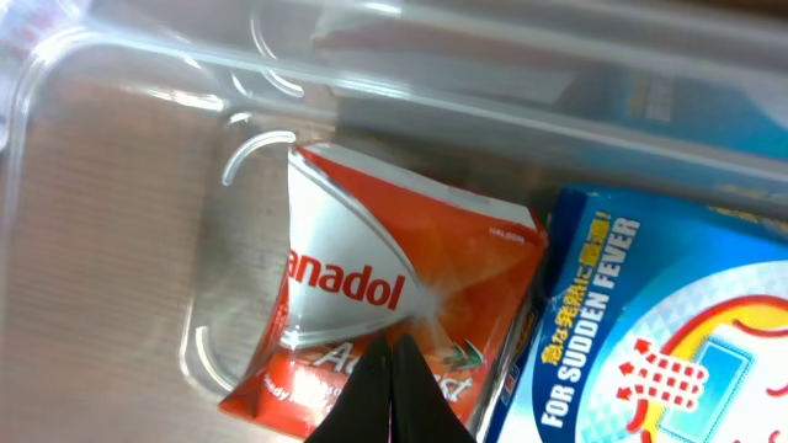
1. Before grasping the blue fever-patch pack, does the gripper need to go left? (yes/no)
no
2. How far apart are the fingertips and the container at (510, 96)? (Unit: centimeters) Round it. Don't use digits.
nine centimetres
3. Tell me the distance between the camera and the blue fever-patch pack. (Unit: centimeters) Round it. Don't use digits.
eleven centimetres
